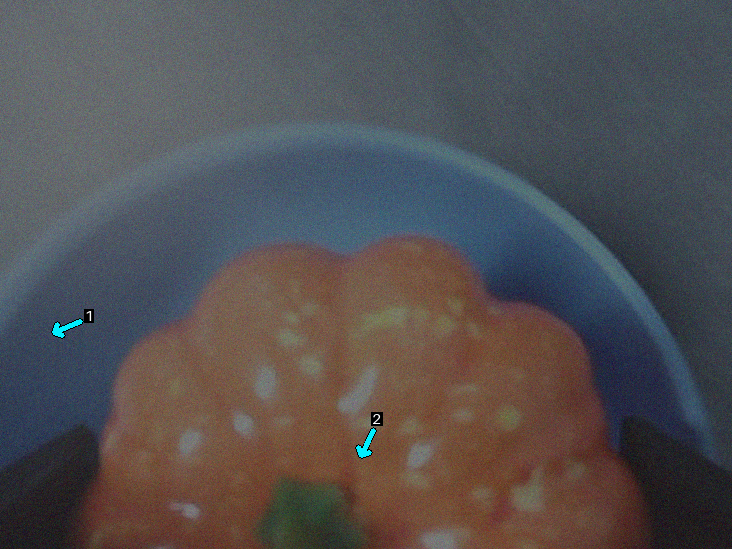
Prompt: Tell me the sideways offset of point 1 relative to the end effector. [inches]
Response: 2.4 inches left

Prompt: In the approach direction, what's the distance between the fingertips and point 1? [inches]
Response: 1.2 inches

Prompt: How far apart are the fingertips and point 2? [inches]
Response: 1.3 inches

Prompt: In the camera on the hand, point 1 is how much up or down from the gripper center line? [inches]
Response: 0.2 inches up

